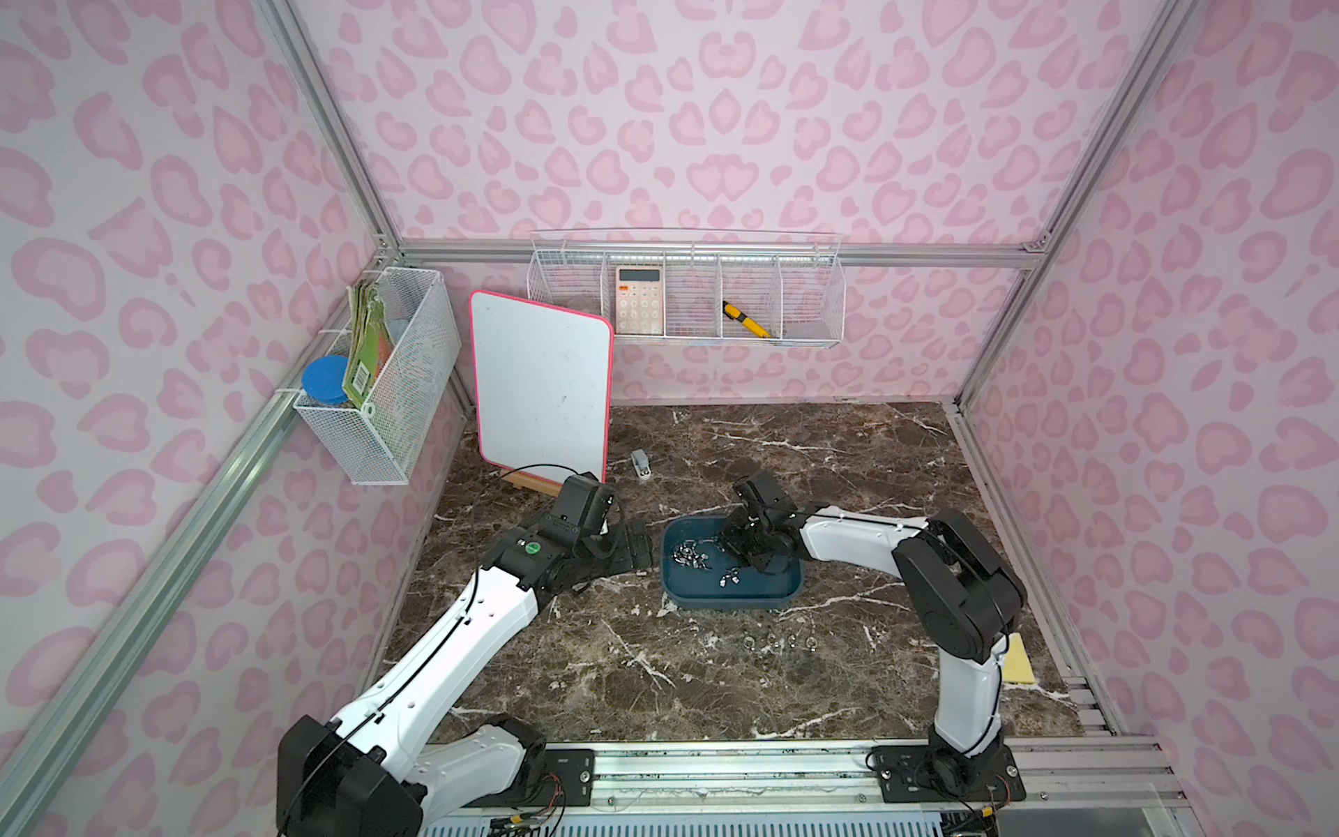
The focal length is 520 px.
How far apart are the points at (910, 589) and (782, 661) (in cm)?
38.6
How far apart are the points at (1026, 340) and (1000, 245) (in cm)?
20.8
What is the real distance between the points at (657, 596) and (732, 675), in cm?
18.5
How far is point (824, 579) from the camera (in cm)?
94.6
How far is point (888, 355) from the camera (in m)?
1.18
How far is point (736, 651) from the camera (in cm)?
86.7
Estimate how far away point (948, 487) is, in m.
1.08
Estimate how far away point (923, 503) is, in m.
1.05
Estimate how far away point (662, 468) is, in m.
1.12
